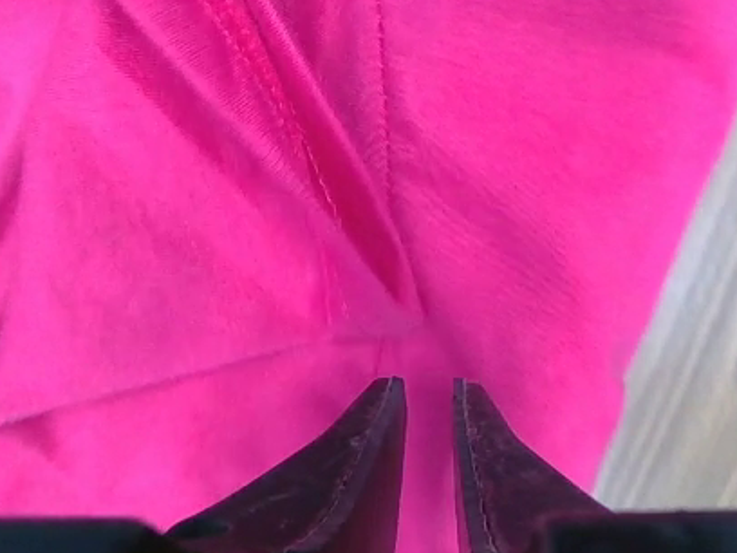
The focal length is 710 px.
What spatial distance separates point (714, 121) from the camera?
0.150 m

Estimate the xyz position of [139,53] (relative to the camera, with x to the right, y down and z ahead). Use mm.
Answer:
(-46, -45, 152)

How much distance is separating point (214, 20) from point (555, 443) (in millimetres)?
115

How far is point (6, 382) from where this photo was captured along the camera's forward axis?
0.171 meters

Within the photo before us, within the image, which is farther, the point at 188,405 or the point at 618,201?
the point at 188,405

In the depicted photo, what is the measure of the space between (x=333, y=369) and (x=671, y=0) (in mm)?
109

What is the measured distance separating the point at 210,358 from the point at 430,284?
0.054m

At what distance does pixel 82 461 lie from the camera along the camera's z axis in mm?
180

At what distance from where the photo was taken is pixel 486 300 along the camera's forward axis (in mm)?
153

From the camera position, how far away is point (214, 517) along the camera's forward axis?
0.079m

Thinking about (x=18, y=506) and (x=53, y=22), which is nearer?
(x=53, y=22)

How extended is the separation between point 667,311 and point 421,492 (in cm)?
7.8

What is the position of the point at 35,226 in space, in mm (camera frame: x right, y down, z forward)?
(-71, -10, 162)

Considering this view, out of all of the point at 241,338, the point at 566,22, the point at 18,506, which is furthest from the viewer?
the point at 18,506

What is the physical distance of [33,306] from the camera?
0.166m

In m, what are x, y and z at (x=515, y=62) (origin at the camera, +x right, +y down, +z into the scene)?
(0.030, -0.044, 0.145)

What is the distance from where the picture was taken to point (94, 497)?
18.2cm

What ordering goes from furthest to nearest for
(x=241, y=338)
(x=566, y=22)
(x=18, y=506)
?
1. (x=18, y=506)
2. (x=241, y=338)
3. (x=566, y=22)

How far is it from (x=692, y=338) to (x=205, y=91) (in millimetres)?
132

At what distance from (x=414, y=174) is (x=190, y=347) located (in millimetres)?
65

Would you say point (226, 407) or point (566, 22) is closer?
point (566, 22)

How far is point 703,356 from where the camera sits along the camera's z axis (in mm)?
177

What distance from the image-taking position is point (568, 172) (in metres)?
0.148
